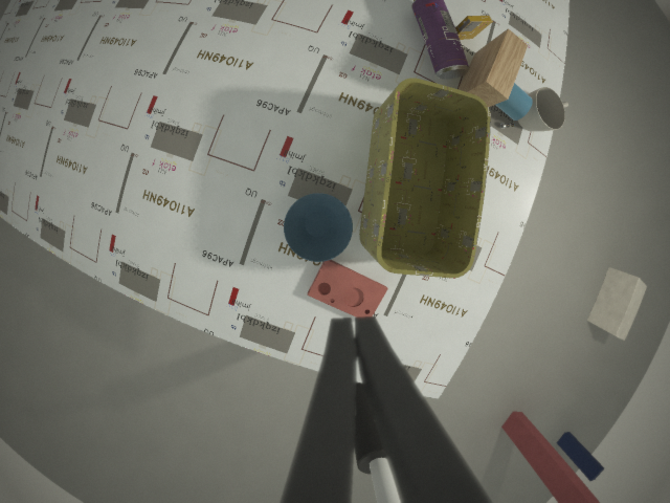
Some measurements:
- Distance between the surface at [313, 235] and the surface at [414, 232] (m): 0.14 m
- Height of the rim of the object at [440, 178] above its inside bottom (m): 0.11 m
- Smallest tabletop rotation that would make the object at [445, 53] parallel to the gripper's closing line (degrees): 78 degrees
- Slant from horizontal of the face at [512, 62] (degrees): 0 degrees
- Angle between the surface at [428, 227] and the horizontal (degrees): 0 degrees
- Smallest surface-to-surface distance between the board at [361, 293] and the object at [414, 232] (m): 0.04 m
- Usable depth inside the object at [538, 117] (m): 0.06 m
